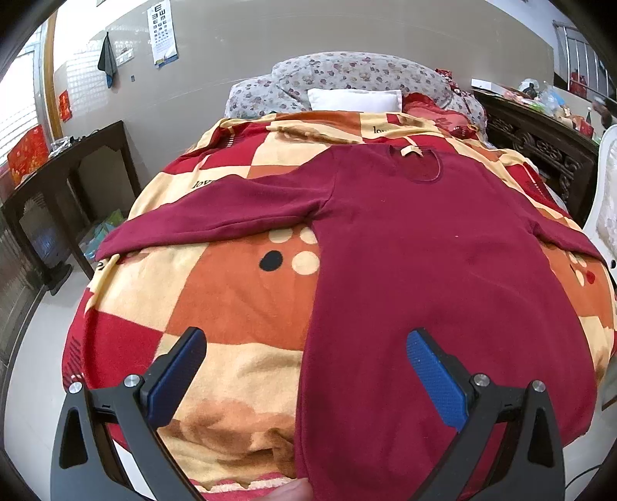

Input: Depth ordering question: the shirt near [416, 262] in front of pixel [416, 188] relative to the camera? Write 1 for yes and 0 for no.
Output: 1
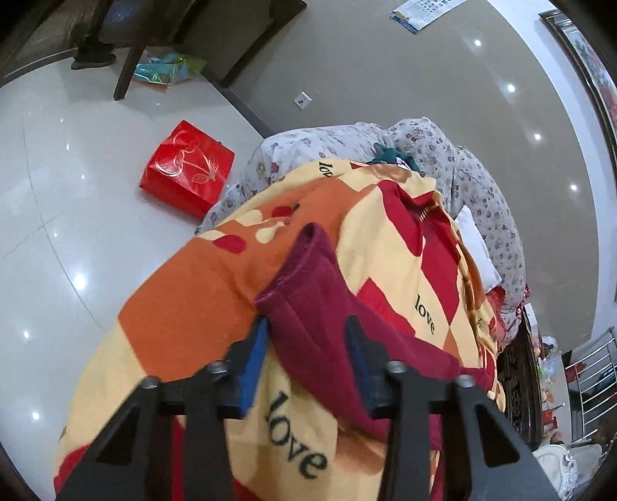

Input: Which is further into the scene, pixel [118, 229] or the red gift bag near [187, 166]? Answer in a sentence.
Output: The red gift bag near [187, 166] lies farther out.
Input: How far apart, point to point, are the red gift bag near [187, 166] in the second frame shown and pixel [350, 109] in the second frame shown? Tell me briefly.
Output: About 856 millimetres, straight-line.
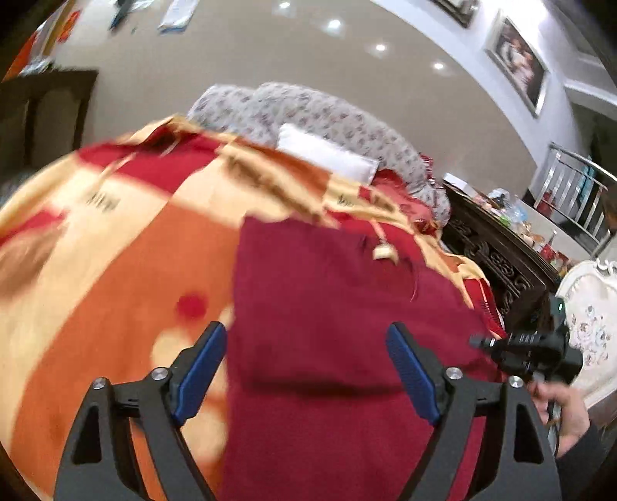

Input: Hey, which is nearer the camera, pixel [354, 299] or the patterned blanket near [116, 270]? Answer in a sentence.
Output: The patterned blanket near [116, 270] sits closer.
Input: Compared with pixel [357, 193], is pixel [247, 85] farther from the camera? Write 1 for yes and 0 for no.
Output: 1
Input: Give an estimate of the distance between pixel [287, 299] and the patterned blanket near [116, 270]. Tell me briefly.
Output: Around 165 millimetres, point to point.
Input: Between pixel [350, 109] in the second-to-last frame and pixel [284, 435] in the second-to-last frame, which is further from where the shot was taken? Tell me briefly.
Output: Pixel [350, 109] in the second-to-last frame, by depth.
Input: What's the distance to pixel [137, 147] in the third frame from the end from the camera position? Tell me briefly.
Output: 1241 millimetres.
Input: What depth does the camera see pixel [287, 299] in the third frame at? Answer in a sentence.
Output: It's 224 millimetres away.
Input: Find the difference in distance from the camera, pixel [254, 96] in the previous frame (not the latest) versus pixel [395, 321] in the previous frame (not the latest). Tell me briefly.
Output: About 922 millimetres.
